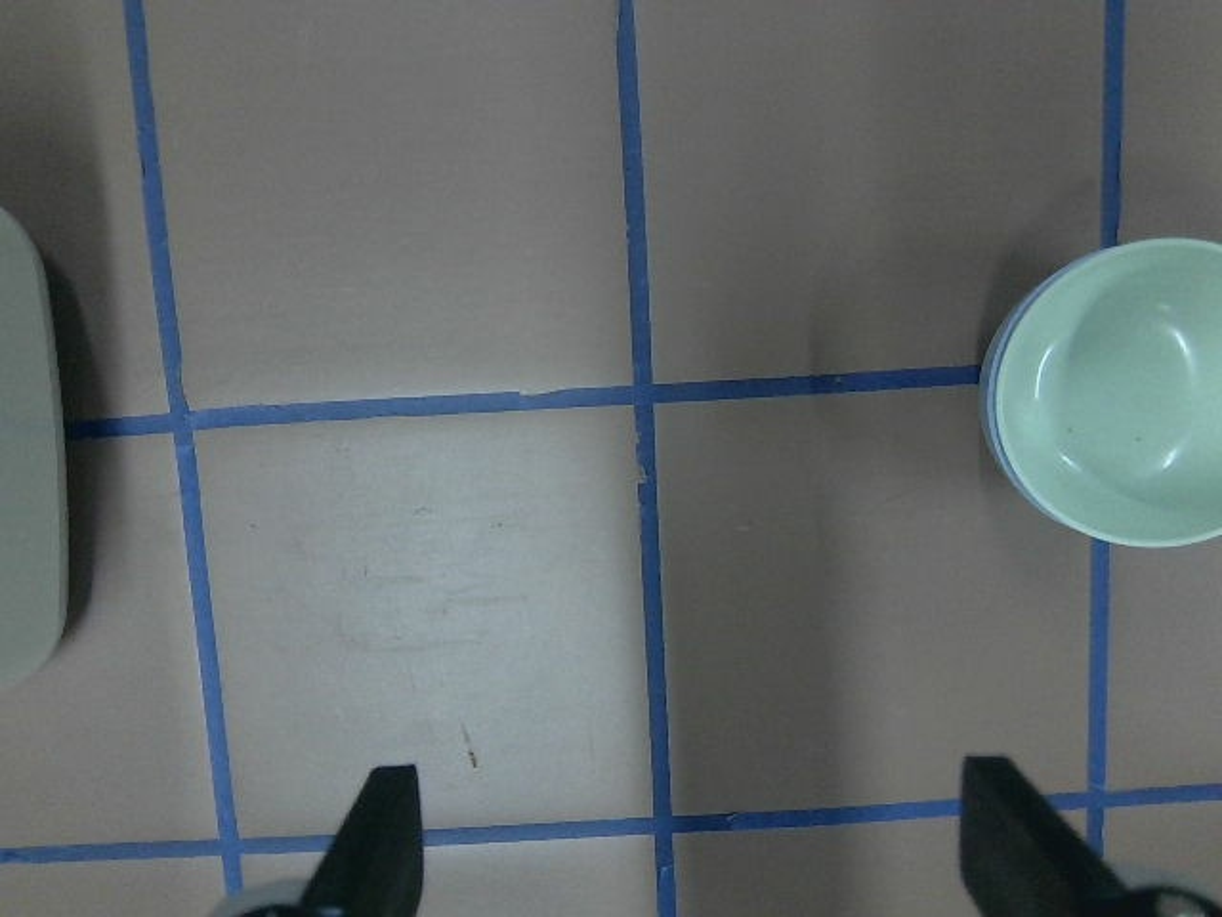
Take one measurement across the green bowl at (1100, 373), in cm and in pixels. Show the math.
Physical size ≈ 13.1 cm
Opposite edges: (1101, 253), (1101, 537)
Size in pixels = 537 - 253 = 284 px
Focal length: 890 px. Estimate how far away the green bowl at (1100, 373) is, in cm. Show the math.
Depth = focal length · physical size / size in pixels = 890 · 13.1 / 284 = 41.1 cm
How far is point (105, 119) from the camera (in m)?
0.443
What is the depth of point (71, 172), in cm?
44.6
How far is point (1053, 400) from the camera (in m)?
0.451
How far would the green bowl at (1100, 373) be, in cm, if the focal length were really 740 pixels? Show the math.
Depth = focal length · physical size / size in pixels = 740 · 13.1 / 284 = 34.1 cm
